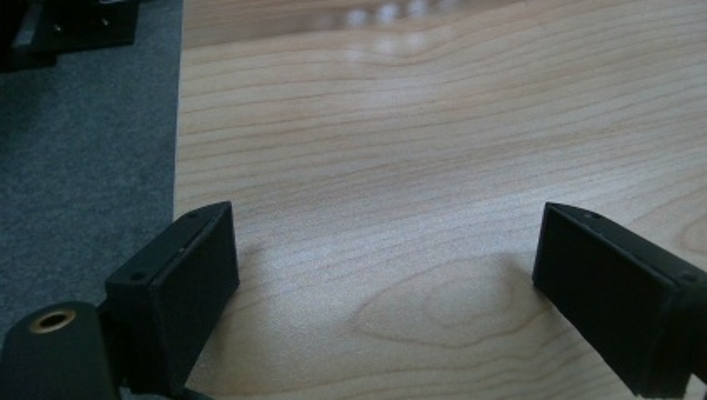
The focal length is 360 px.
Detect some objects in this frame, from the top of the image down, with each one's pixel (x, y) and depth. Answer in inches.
- black metal bracket: [62, 25], 42.3 in
- black metal bracket: [160, 307], 2.6 in
- black metal bracket: [642, 307], 2.7 in

